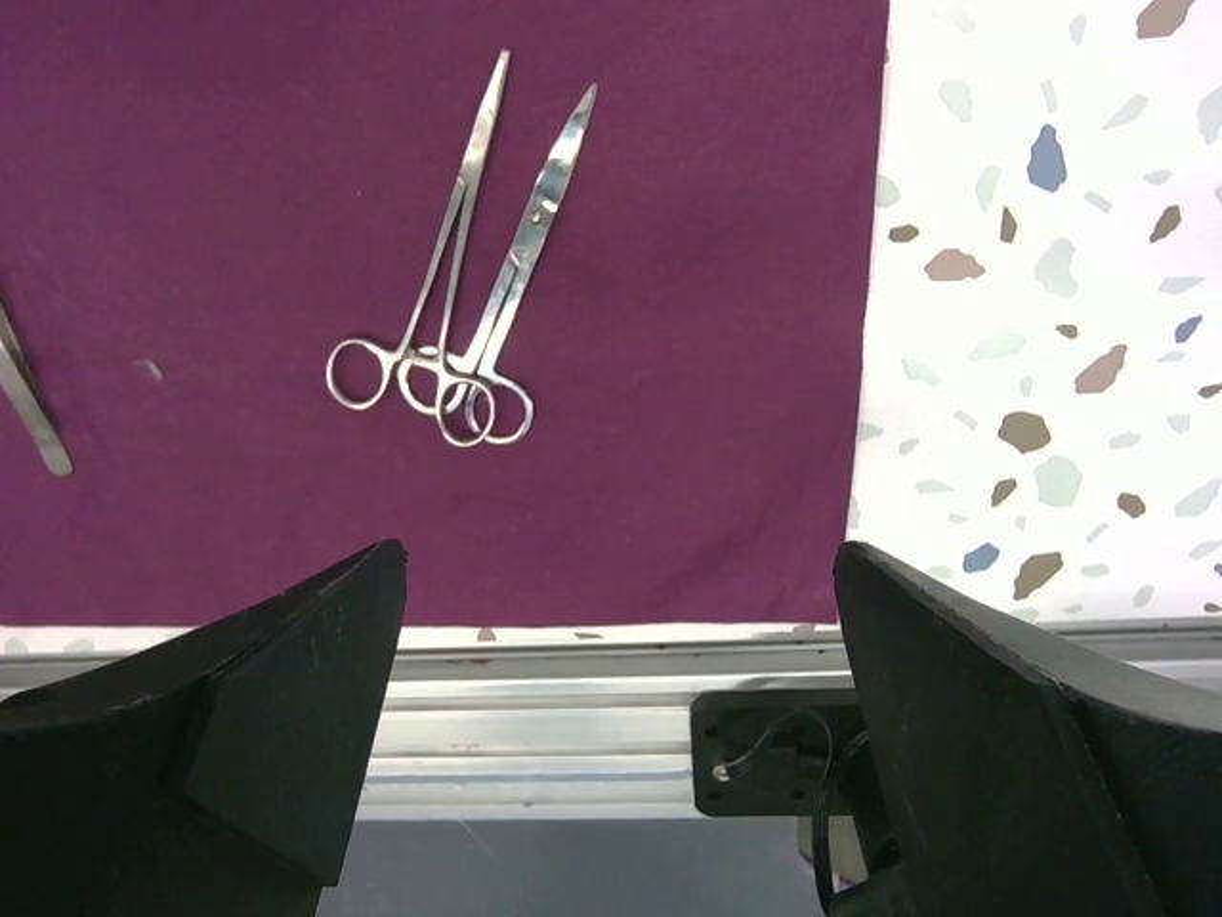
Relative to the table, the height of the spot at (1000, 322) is 0.0 inches.
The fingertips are 6.0 inches off the table.
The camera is 11.1 inches above the table.
